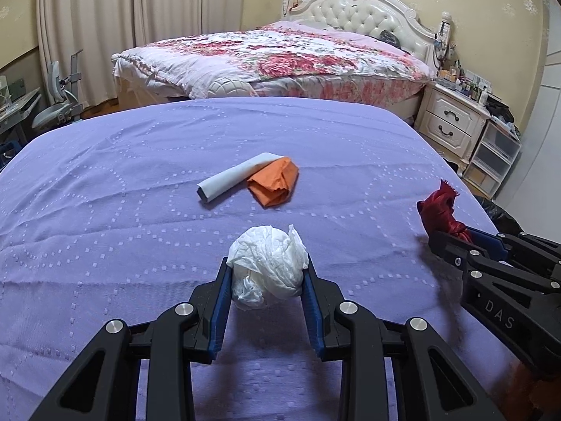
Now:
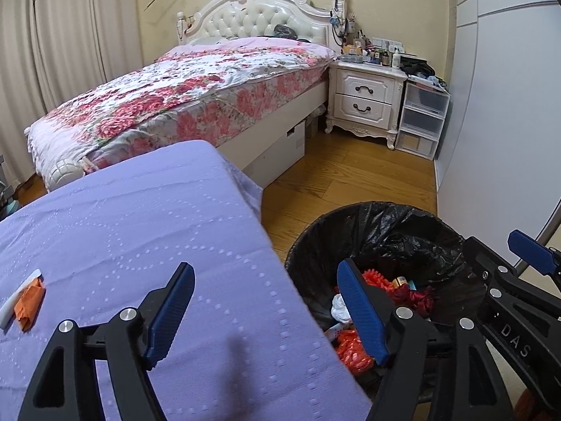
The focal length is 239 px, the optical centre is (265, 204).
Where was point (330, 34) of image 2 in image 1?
[431, 54]
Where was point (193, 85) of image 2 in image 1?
[334, 62]
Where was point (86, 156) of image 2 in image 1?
[249, 84]
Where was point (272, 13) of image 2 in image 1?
[381, 18]
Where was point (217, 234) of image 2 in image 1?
[445, 174]
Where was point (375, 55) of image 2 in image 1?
[466, 87]
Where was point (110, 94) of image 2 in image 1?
[233, 42]
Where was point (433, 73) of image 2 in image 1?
[512, 120]
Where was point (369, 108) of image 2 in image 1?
[451, 133]
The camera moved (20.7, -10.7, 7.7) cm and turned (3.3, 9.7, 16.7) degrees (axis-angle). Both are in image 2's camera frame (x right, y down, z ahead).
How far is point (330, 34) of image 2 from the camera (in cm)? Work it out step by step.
In image 1: (431, 54)
Lens distortion: too large to triangulate
Depth ≈ 149.9 cm
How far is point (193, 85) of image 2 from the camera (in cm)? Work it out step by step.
In image 1: (334, 62)
Lens distortion: too large to triangulate
Depth ≈ 68.4 cm
